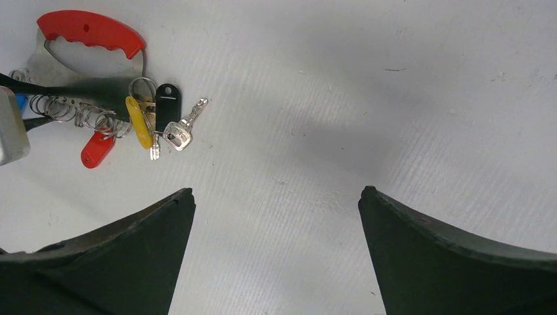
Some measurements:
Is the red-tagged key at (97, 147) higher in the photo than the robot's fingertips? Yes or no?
Yes.
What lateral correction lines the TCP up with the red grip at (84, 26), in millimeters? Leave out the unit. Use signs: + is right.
-176
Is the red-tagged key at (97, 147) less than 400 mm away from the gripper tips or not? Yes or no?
Yes.
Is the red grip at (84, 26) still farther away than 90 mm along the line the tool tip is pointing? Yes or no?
Yes.
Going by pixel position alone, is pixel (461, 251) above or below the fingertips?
Below.
